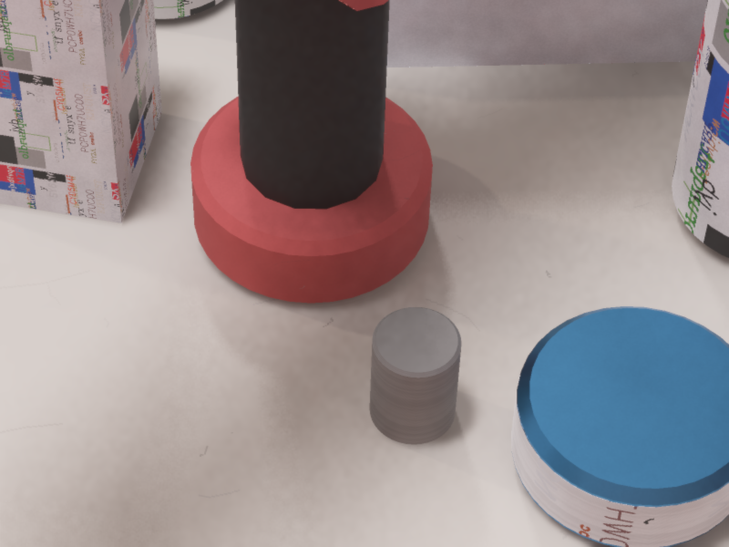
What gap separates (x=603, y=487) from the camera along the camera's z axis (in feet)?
2.302

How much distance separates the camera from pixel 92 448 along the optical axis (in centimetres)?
74.8

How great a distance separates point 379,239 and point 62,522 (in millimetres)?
154

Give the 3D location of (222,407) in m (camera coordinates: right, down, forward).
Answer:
(-0.051, 0.048, 0.760)

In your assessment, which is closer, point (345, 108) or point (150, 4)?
point (345, 108)

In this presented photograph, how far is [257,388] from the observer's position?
76.6 centimetres

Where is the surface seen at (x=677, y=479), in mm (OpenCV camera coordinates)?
(104, 69, 702)

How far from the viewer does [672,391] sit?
72.5 centimetres

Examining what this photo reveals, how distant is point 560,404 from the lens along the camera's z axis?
2.366ft

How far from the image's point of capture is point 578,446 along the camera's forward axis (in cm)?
71.0

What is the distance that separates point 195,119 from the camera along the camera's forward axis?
85.2 cm

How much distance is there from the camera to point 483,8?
85.0 centimetres

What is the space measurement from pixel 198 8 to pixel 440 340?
0.736ft

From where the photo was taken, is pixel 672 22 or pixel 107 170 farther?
pixel 672 22

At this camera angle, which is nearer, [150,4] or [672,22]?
[150,4]

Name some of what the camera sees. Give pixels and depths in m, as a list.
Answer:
- cylinder (415,375): 0.720 m

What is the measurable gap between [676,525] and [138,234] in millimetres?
239

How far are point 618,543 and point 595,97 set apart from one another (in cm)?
22.0
